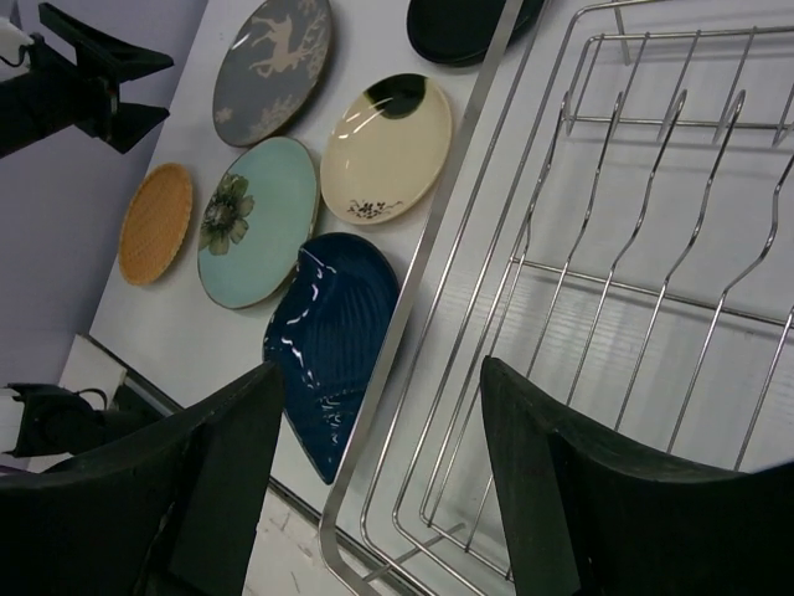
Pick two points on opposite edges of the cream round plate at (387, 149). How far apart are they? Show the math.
Physical size ≈ 14.6 cm
Edges: (351, 221), (423, 78)
Size in the image = √((423 - 351)² + (221 - 78)²) = 160 px
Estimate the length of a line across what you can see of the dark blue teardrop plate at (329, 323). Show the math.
Physical size ≈ 17.4 cm
Edges: (292, 426), (359, 237)
Size in the image = √((359 - 292)² + (426 - 237)²) = 201 px
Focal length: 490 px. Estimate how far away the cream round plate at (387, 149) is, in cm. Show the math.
Depth = focal length × physical size / size in the image = 490 × 14.6 / 160 = 44.7 cm
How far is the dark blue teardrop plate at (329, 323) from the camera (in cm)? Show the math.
Depth = focal length × physical size / size in the image = 490 × 17.4 / 201 = 42.4 cm
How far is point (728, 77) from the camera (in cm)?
30.9
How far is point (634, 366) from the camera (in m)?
0.303
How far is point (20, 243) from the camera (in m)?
0.691
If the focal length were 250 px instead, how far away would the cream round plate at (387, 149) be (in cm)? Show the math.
Depth = focal length × physical size / size in the image = 250 × 14.6 / 160 = 22.8 cm
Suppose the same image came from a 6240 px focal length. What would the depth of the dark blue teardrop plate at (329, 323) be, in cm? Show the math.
Depth = focal length × physical size / size in the image = 6240 × 17.4 / 201 = 540.2 cm
